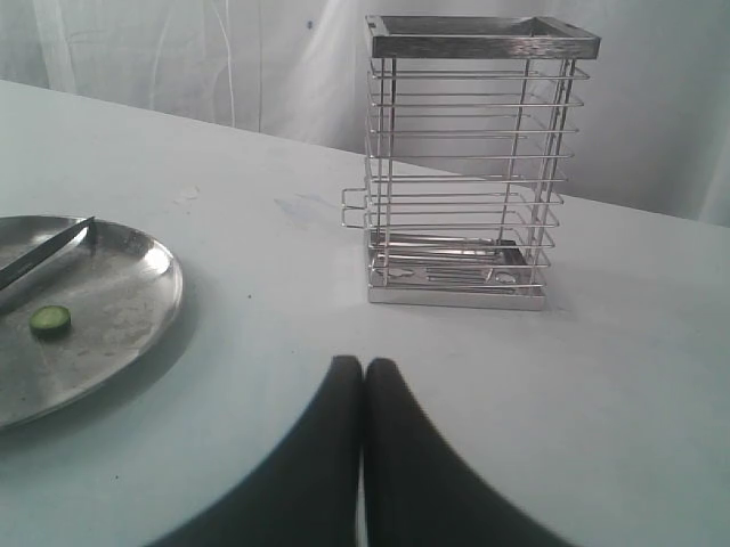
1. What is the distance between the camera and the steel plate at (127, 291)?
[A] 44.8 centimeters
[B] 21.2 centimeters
A
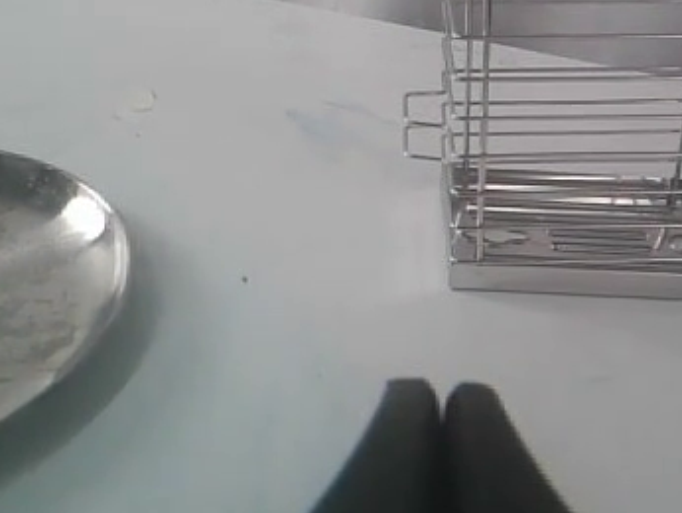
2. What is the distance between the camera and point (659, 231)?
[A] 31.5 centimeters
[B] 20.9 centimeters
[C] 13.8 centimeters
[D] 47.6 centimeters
D
